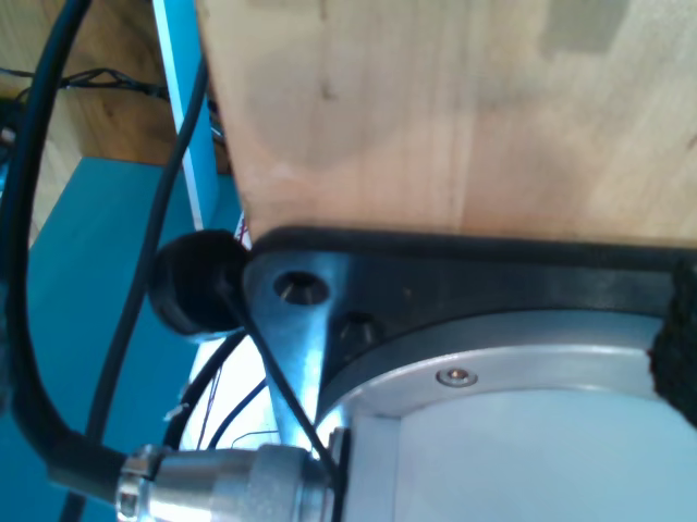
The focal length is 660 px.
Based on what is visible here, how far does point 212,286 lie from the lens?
0.150 meters

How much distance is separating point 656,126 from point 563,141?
0.047 feet

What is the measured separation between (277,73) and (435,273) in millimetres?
51

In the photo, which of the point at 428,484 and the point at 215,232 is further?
the point at 215,232

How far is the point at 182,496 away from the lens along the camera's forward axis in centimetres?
15.0

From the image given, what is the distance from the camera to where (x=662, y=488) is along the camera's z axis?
0.122m

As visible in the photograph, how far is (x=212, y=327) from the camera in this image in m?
0.153

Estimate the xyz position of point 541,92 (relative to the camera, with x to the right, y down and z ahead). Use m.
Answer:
(0.031, -0.027, 0.106)

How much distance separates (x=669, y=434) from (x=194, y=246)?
0.349 feet

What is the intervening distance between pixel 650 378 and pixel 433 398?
44mm

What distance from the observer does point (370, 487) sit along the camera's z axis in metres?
0.143

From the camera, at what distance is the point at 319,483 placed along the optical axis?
14.7cm

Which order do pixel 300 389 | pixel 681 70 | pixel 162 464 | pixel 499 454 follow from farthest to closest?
pixel 300 389, pixel 162 464, pixel 499 454, pixel 681 70

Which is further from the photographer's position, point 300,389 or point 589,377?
point 300,389

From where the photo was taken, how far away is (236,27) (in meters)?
0.103

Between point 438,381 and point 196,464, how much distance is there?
0.197 feet

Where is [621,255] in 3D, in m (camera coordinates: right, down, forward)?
(0.053, -0.002, 0.129)

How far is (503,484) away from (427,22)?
83mm

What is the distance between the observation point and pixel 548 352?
0.427 feet

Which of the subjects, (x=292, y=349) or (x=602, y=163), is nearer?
(x=602, y=163)

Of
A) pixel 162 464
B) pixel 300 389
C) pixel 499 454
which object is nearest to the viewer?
pixel 499 454

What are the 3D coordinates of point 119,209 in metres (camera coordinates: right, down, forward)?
(-0.388, -0.096, 1.141)

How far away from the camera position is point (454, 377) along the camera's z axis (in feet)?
0.464
